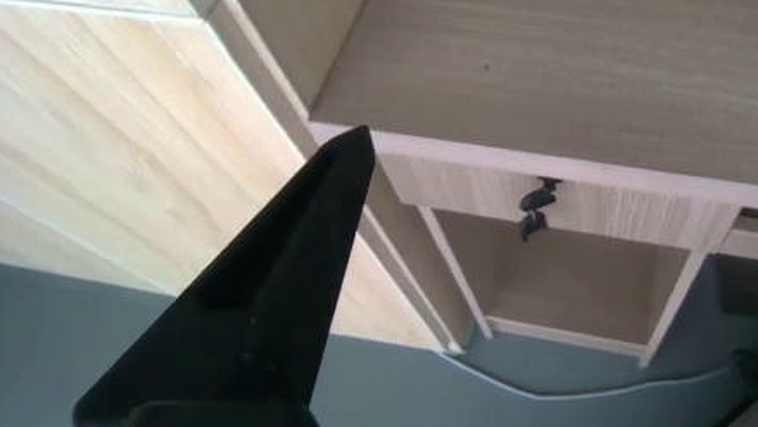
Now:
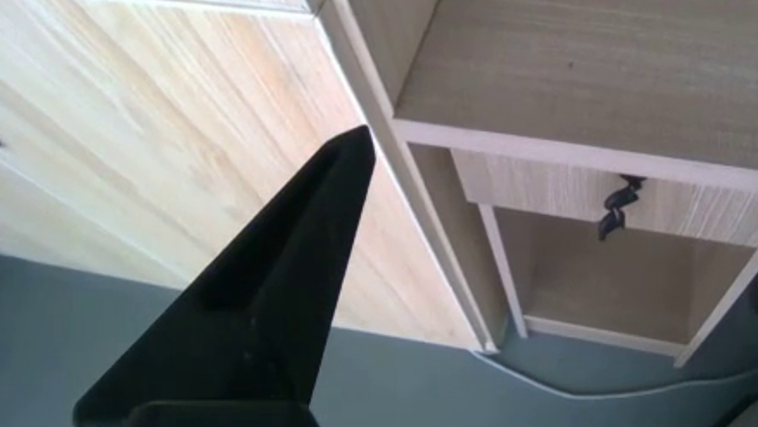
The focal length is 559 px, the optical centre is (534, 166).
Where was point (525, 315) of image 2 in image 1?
[487, 316]
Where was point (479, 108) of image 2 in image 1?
[393, 110]
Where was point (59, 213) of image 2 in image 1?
[9, 215]
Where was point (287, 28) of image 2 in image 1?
[181, 33]
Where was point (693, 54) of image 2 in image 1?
[610, 56]
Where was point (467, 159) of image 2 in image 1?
[391, 162]
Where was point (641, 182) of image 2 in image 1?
[556, 184]
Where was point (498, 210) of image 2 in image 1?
[437, 212]
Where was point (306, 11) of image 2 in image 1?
[194, 15]
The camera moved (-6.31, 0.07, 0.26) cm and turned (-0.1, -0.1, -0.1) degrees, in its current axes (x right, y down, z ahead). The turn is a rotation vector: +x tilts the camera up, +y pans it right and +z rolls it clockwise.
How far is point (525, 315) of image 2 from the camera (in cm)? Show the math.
Same point in image 1: (487, 316)
Lens distortion: small
Corrected for the turn = (487, 316) rotated by (0.1, 0.1, 0.1) degrees = (488, 315)
Parallax in x = 488 - 525 = -37 px
Pixels from centre = 488 - 534 = -46 px
Depth = (focal length * move right - pixels from centre * move ahead) / parallax = (559 * (-6.31) - (-46) * 0.26) / (-37) = (-3527.29 - (-11.96)) / (-37) = -3515.33 / (-37) = 95.0 cm
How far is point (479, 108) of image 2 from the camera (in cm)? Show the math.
Same point in image 1: (393, 110)
Lens distortion: small
Corrected for the turn = (393, 110) rotated by (0.1, 0.1, 0.1) degrees = (394, 109)
Parallax in x = 394 - 479 = -85 px
Pixels from centre = 394 - 534 = -140 px
Depth = (focal length * move right - pixels from centre * move ahead) / parallax = (559 * (-6.31) - (-140) * 0.26) / (-85) = (-3527.29 - (-36.4)) / (-85) = -3490.89 / (-85) = 41.1 cm
